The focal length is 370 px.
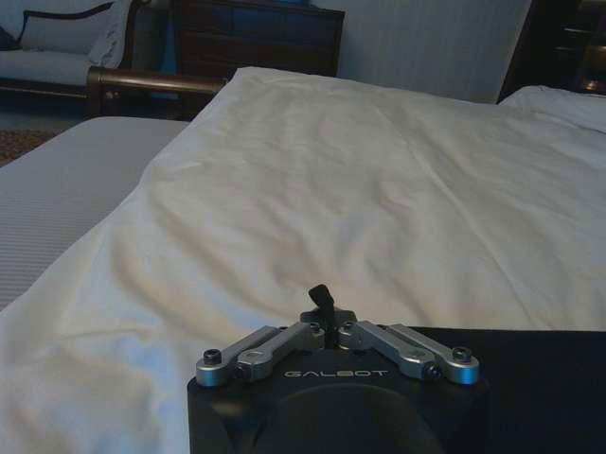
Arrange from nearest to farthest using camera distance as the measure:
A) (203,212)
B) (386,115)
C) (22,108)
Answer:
(203,212) < (386,115) < (22,108)

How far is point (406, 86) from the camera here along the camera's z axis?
3234mm

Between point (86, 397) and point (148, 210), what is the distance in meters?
0.220

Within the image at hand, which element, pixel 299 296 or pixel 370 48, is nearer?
pixel 299 296

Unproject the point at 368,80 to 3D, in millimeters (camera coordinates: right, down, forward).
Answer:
(548, -1299, 3199)

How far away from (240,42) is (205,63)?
11.47 inches

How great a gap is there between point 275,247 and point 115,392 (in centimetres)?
17.4

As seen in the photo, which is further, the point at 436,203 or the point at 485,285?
the point at 436,203

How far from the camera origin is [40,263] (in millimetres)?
568

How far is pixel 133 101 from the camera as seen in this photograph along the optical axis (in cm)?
286.8

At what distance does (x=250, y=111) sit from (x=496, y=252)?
614 millimetres

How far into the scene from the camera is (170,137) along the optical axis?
114.9 cm

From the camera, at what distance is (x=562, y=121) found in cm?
120.7

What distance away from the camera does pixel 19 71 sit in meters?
2.331

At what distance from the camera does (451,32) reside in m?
3.061

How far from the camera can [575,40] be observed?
2.915 meters

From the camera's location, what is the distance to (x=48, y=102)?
2794 mm

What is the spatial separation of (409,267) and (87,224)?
0.594m

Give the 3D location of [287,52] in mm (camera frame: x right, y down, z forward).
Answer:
(-124, -1265, 2620)

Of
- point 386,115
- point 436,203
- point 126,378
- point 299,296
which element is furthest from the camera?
point 386,115

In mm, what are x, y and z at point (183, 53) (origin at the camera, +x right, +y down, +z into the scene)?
(-848, -1245, 2586)

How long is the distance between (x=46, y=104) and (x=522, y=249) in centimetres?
337.9

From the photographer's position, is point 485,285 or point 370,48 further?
point 370,48
